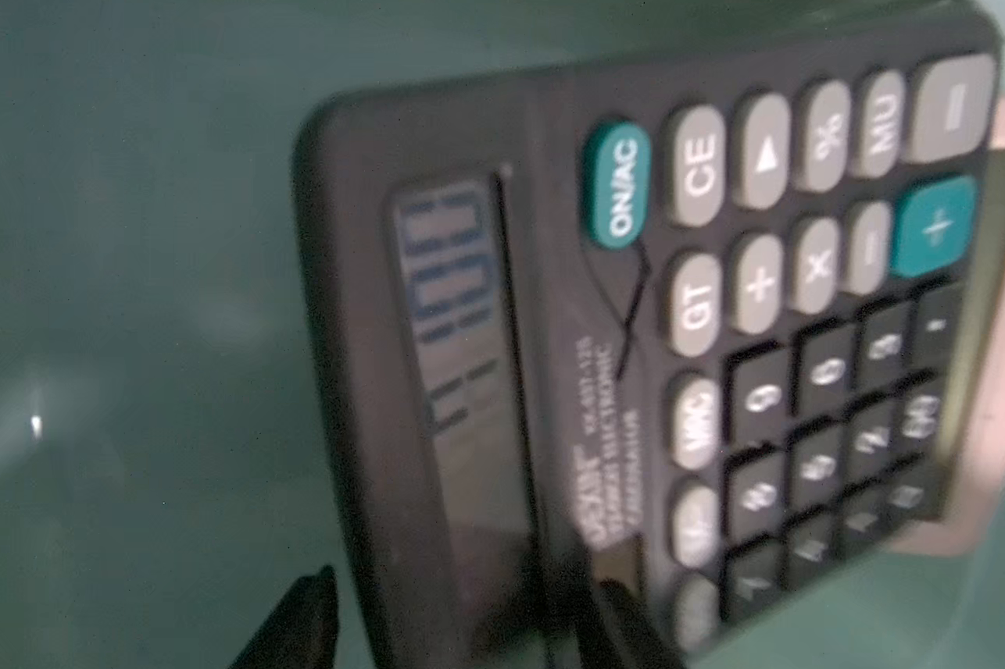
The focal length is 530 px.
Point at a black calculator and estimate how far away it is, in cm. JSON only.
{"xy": [634, 265], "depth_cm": 8.3}
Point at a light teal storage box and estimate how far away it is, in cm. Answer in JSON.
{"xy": [24, 48], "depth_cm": 8.1}
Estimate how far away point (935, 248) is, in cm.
10.8
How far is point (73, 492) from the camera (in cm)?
10.0
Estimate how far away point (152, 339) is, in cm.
9.8
